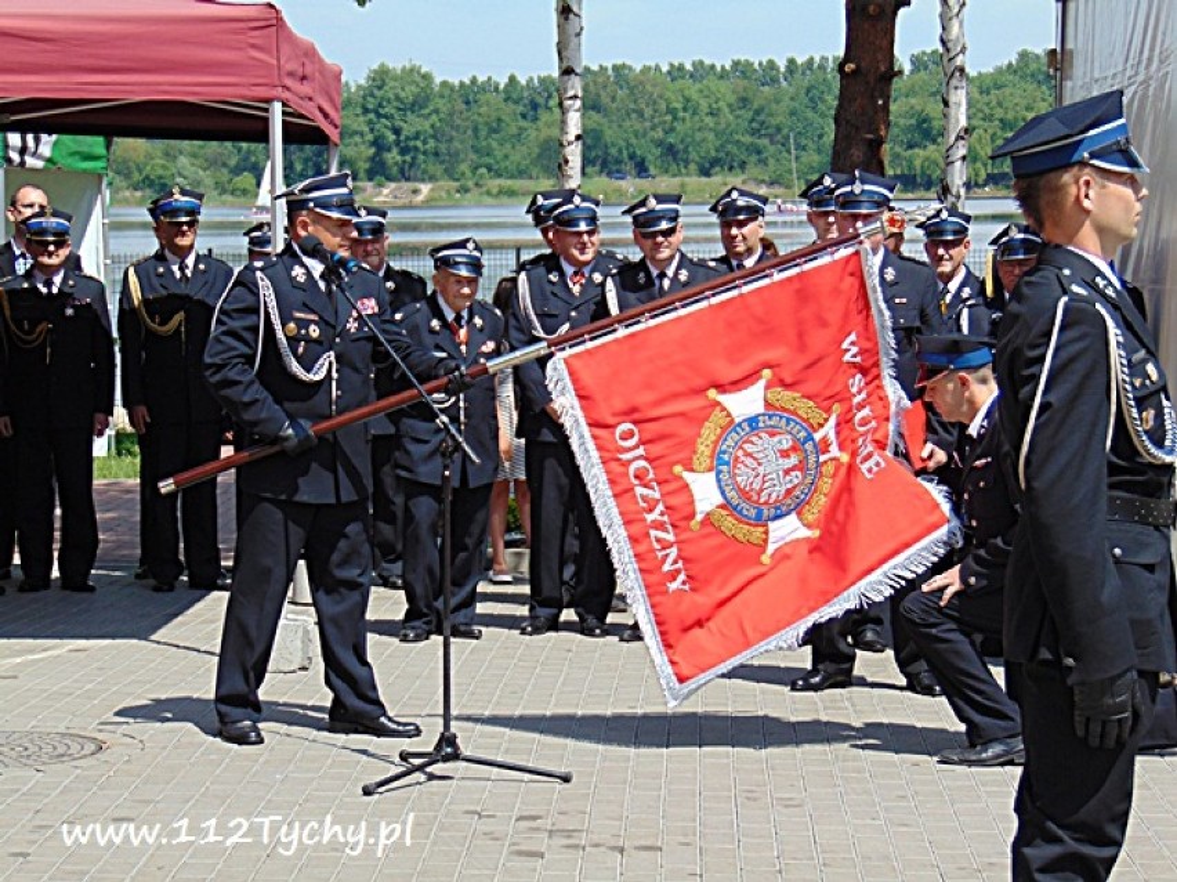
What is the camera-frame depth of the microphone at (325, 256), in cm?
807.8
